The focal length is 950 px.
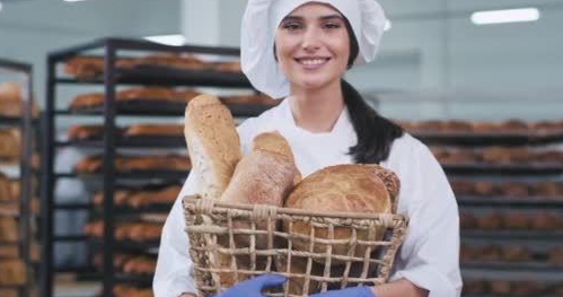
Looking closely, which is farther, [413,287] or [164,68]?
[164,68]

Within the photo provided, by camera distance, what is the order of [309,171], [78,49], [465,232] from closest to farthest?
[309,171] < [78,49] < [465,232]

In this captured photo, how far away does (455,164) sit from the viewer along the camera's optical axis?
19.6 feet

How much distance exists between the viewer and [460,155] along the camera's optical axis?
6.00 m

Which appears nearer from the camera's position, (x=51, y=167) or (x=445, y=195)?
(x=445, y=195)

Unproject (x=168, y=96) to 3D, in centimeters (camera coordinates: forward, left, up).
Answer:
(484, 58, 27)

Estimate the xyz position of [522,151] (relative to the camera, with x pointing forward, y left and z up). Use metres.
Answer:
(5.91, -1.50, -0.02)

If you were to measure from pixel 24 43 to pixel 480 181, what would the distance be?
5.29 meters

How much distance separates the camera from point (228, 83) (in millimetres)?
4994

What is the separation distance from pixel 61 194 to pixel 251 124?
834cm

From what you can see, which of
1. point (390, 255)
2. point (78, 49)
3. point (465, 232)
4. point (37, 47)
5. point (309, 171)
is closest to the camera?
point (390, 255)

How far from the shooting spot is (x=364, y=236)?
4.18 ft

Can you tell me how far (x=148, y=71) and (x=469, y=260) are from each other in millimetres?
2507

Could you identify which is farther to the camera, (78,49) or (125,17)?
(125,17)

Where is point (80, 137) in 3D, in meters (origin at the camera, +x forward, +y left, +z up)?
(4.96, 1.05, 0.06)

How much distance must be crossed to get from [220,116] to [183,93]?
346 centimetres

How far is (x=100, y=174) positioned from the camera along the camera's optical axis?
5.06m

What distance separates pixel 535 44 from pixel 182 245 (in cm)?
640

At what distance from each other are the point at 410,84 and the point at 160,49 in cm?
365

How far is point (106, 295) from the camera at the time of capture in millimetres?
4558

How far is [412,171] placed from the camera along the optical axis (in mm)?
1565

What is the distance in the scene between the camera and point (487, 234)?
595 cm

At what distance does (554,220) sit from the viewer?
5818 mm
